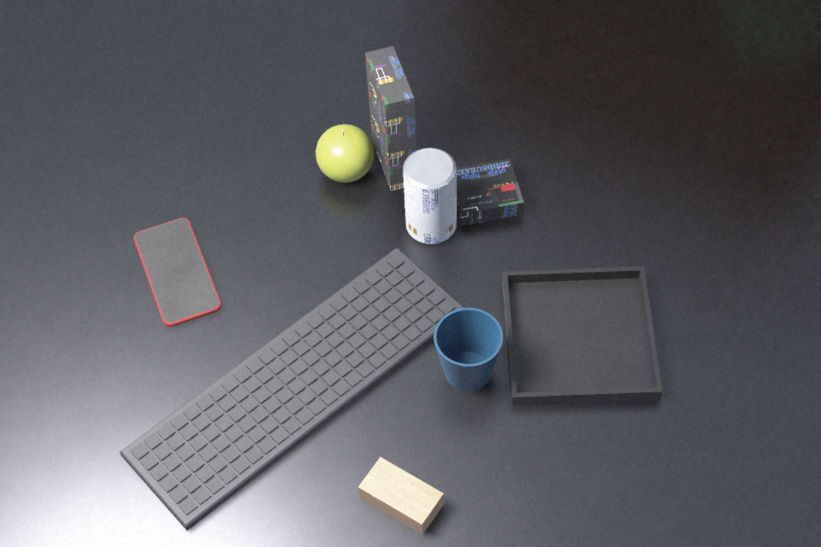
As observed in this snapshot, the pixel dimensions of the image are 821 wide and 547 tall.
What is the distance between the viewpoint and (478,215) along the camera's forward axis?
1842 mm

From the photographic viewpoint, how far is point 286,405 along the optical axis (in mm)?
1688

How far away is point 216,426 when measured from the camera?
167.8cm

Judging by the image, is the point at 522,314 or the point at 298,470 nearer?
the point at 298,470

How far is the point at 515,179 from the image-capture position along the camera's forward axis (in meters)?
1.86

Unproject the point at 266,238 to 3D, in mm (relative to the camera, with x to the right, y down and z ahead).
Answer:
(-188, -45, 1851)

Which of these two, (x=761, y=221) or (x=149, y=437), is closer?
(x=149, y=437)

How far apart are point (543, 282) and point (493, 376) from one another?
0.494 ft

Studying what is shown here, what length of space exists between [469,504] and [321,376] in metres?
0.24

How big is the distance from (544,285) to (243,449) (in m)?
0.43

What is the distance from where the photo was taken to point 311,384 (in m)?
1.71

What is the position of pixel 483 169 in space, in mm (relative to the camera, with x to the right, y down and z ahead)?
(96, -137, 1870)

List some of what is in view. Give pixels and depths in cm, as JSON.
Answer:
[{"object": "keyboard", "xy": [289, 388], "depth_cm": 170.2}, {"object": "box", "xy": [487, 192], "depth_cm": 184.7}]

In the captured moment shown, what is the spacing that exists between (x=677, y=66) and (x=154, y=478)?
3.048 ft

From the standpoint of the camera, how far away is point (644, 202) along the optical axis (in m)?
1.87

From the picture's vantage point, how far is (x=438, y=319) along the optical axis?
1.75 metres

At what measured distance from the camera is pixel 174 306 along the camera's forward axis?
1784 millimetres

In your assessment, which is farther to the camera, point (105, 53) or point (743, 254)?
point (105, 53)
